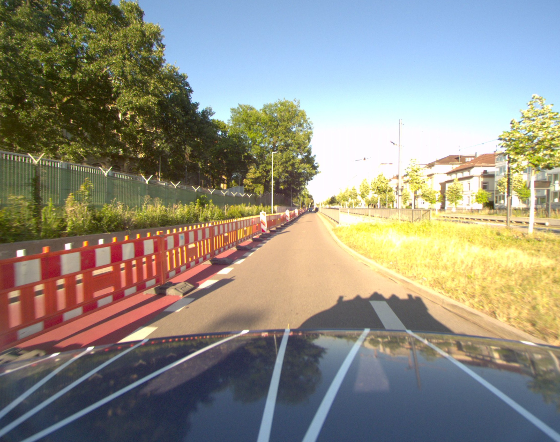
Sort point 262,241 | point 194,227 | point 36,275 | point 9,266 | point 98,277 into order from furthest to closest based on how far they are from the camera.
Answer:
point 194,227
point 262,241
point 9,266
point 98,277
point 36,275

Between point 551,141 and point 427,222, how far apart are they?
6067 mm

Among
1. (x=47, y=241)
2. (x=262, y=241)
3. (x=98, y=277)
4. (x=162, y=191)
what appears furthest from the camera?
(x=162, y=191)

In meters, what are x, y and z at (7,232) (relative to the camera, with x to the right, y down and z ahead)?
(-6.78, 0.28, 6.13)

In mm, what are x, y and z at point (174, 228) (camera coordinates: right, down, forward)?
(-4682, 326, 10683)

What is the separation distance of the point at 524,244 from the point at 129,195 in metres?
16.7

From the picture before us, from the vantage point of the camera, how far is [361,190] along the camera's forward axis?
37.2m

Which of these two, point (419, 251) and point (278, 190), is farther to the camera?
point (278, 190)

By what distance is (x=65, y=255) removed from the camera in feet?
21.5

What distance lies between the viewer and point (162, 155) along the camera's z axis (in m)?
22.4

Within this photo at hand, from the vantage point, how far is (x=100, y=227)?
7841 millimetres

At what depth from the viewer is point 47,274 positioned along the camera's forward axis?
2867 millimetres

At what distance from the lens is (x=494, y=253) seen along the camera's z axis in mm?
7434

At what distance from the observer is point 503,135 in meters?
8.83

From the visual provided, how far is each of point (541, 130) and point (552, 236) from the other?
4452mm

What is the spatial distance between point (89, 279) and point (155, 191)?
11868mm

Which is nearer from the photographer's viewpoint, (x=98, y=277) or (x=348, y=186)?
(x=98, y=277)

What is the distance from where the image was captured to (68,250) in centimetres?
660

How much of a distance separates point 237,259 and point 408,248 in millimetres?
6189

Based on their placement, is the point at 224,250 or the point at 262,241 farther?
the point at 262,241

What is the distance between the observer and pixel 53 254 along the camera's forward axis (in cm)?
629

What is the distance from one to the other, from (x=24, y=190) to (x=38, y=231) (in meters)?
3.35

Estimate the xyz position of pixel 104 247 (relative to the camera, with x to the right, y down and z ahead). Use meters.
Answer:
(-5.41, 0.81, 7.53)
